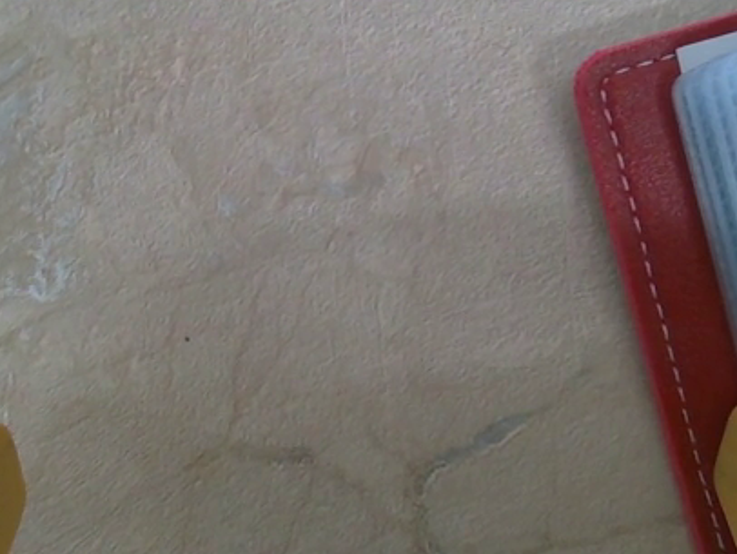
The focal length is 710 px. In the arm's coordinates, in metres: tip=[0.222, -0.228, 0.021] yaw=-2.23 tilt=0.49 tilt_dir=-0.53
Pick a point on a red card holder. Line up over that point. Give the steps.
Red card holder: at (627, 80)
Going straight down, the gripper lands at: (365, 426)
Offset right in the picture ~ 0.037 m
Offset up in the picture ~ 0.049 m
Picture right, in the arm's axes = (cos(yaw), sin(yaw)) = (cos(-2.23), sin(-2.23)) = (-0.612, -0.790)
Picture up, in the arm's axes = (-sin(yaw), cos(yaw)) = (0.790, -0.612)
Move = offset right * picture right + offset up * picture up = 0.037 * (-0.612, -0.790) + 0.049 * (0.790, -0.612) = (0.016, -0.059) m
New position = tip + move = (0.222, -0.228) + (0.016, -0.059) = (0.238, -0.287) m
Length of the move = sqrt(0.016**2 + (-0.059)**2) = 0.061 m
Lined up to begin with (within 0.02 m)? 0.061 >= 0.02, so no
